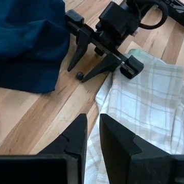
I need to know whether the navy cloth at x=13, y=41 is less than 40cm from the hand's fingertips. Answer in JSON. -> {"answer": true}
